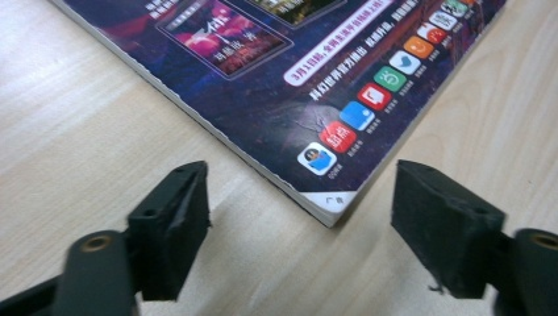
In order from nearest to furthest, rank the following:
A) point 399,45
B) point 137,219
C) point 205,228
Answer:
point 137,219
point 205,228
point 399,45

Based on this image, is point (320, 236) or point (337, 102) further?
point (337, 102)

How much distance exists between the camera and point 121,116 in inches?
5.27

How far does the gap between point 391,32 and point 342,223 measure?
0.359ft

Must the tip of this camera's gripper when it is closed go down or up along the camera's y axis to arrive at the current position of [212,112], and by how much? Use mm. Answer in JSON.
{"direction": "up", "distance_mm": 27}

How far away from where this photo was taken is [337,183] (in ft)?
0.370

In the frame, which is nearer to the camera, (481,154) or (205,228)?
(205,228)

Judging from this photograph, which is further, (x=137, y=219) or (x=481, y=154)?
(x=481, y=154)

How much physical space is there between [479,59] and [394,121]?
7.9 centimetres

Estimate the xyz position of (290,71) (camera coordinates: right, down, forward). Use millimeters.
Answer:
(6, -42, 140)

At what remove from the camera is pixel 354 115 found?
129mm

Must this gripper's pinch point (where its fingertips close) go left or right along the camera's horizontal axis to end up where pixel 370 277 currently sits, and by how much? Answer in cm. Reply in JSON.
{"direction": "right", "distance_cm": 2.3}

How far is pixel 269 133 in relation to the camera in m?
0.124

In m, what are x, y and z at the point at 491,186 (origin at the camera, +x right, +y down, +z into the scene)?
(0.093, 0.013, 0.122)

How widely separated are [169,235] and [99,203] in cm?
6.9

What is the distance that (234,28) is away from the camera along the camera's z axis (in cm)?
15.4

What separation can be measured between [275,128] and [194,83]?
4.6 cm

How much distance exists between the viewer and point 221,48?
14.7cm

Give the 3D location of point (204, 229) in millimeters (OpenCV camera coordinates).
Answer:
(-26, 26, 101)

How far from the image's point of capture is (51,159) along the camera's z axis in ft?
0.401

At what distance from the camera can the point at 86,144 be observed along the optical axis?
0.127 meters

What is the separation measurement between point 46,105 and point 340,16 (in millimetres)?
158

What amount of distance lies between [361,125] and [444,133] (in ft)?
0.141

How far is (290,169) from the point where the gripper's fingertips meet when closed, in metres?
0.007

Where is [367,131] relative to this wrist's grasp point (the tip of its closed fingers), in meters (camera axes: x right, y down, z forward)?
(0.029, -0.018, 0.013)

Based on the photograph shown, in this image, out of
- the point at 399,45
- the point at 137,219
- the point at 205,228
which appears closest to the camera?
the point at 137,219

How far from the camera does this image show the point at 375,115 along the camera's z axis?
0.424 ft
